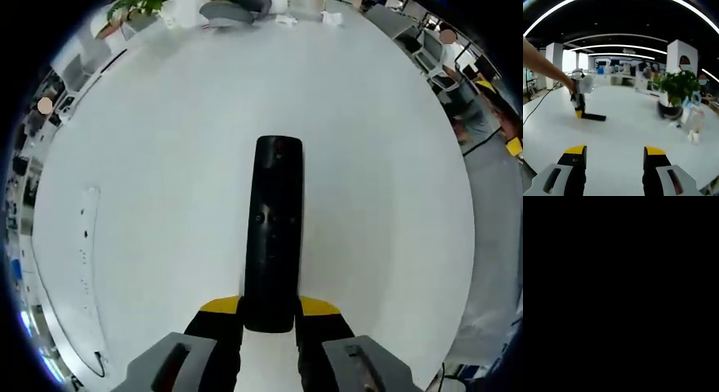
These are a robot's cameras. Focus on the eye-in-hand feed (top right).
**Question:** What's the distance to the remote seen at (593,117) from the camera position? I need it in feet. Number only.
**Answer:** 1.3

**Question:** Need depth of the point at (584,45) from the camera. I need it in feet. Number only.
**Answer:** 14.1

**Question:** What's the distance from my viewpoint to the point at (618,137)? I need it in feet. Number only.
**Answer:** 1.0

